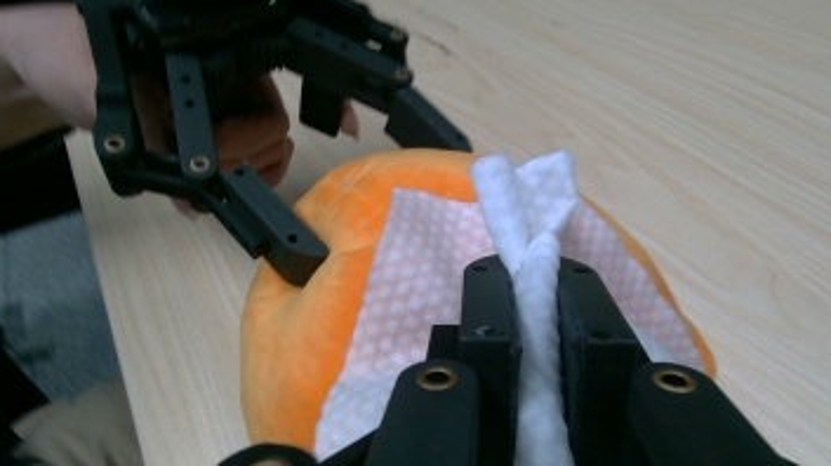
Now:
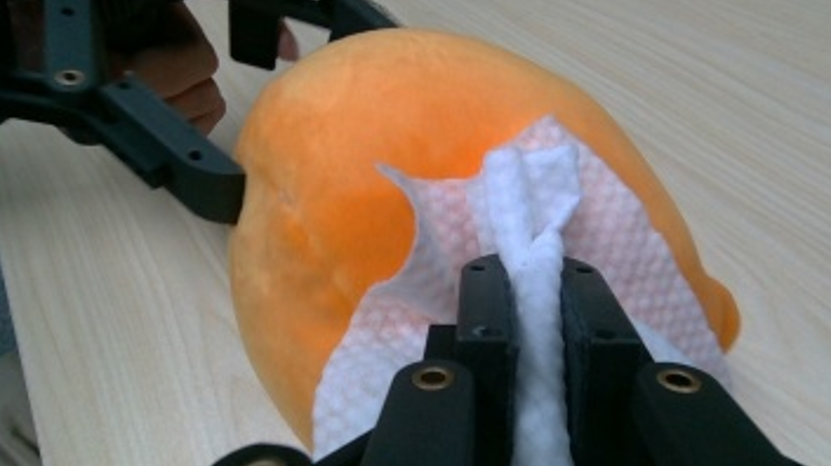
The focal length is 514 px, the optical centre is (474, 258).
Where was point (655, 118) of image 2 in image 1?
[729, 147]
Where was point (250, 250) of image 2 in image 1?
moved
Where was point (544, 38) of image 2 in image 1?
[607, 71]
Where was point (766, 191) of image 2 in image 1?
out of view
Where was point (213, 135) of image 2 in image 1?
[291, 175]
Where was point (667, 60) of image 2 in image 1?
[735, 87]
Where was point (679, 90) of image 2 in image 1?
[750, 117]
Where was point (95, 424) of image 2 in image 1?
[197, 458]
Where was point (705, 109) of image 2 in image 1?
[780, 136]
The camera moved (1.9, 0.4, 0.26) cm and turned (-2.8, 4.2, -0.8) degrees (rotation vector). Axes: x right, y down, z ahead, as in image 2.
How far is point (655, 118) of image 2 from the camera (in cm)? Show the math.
In image 1: (729, 147)
Lens distortion: small
Without the rotation = (729, 147) rotated by (2.8, -4.2, 0.8) degrees = (688, 128)
Disparity in x = 688 - 655 = 33 px
Pixels from centre = 688 - 474 = 214 px
Depth = (focal length * move right - pixels from centre * move ahead) / disparity = (514 * 1.9 - 214 * 0.26) / 33 = (976.6 - 55.64) / 33 = 920.96 / 33 = 27.9 cm
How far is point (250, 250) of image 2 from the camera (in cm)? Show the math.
In image 1: it moved, so can't triangulate
Estimated depth ≈ 14.0 cm
